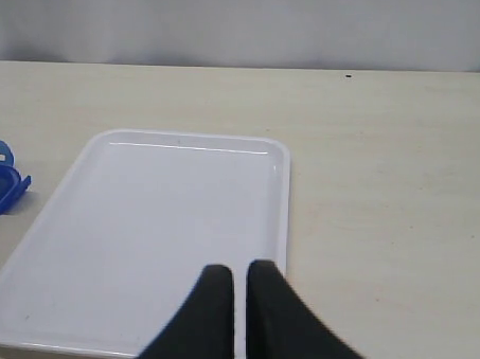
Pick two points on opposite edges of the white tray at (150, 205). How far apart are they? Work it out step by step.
True size ≈ 20.4 cm
Opposite edges: (24, 236), (285, 256)
Size in the image = sqrt((285 - 24)^2 + (256 - 236)^2) = 262 px
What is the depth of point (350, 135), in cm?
56.1
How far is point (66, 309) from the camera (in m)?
0.36
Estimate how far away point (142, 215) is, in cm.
44.8
